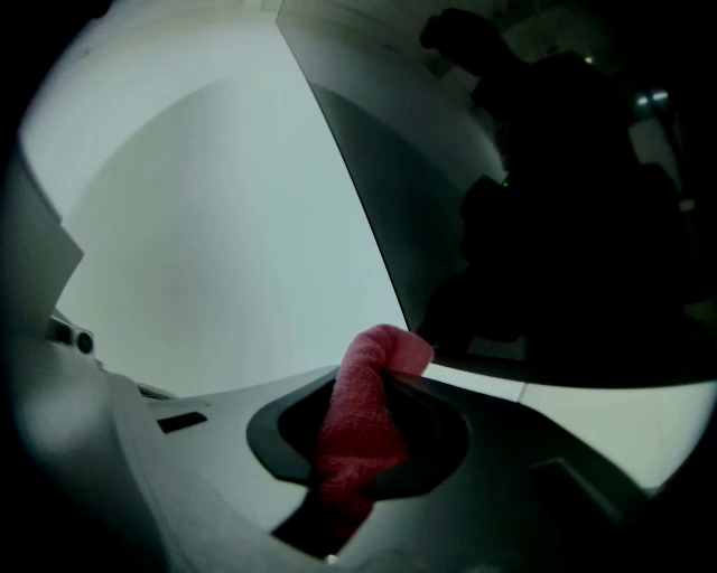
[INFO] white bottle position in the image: not in view
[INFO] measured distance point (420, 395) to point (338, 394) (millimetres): 39
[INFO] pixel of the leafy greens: not in this picture
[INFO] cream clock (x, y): not found
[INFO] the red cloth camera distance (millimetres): 79
